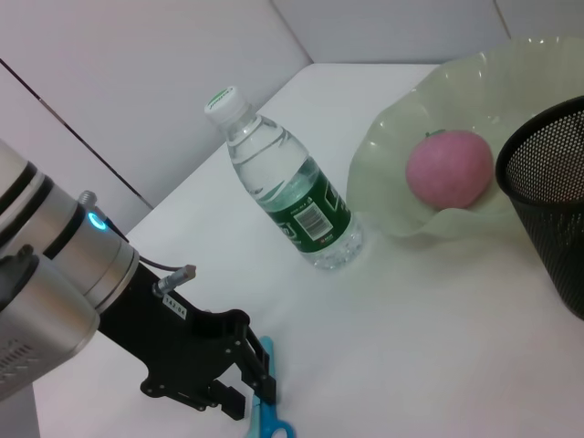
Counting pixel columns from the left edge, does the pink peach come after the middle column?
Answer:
Yes.
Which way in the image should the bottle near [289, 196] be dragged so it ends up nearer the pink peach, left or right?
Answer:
Right.
